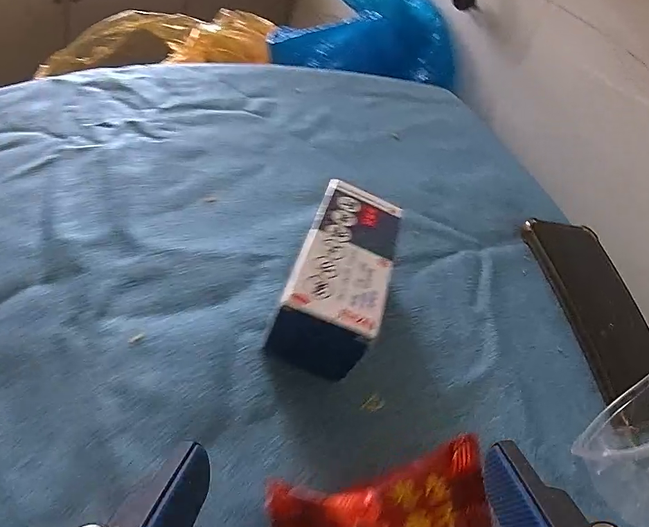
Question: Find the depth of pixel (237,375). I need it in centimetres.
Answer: Looks like 15.2 cm.

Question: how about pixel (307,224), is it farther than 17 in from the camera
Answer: no

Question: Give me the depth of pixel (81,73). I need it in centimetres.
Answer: Its depth is about 28.1 cm.

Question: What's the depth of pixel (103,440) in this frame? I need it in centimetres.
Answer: 12.2 cm, roughly.

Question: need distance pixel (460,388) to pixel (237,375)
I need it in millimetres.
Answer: It's about 95 mm.

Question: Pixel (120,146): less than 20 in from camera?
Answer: yes

